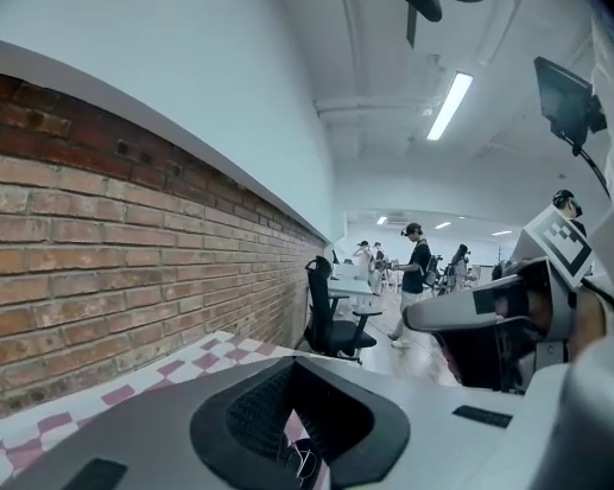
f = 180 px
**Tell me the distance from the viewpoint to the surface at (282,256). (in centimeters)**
Around 139.8 centimeters

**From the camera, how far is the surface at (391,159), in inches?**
Around 122.0 inches

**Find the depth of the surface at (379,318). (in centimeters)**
Around 315.3 centimeters

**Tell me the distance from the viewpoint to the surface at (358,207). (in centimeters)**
Around 323.1 centimeters

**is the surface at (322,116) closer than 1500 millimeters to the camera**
No

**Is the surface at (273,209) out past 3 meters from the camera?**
No

